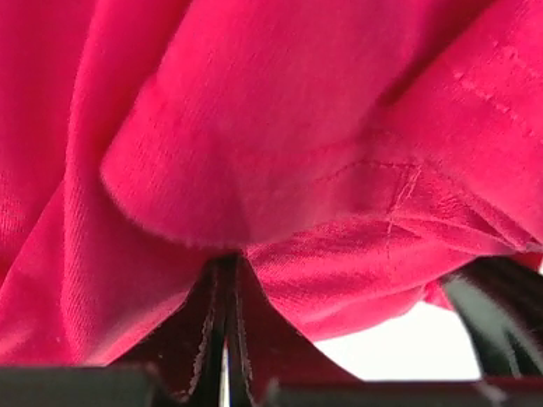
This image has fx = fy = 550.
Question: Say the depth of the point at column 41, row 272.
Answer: 11.0 cm

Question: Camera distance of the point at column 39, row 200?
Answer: 10.4 cm

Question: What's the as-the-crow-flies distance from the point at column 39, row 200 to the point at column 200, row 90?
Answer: 4.1 cm

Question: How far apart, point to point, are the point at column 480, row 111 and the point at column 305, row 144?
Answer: 3.3 cm

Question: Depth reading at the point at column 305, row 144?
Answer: 10.3 cm

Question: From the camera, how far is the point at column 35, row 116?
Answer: 9.5 cm

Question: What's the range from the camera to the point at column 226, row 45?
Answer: 8.6 cm

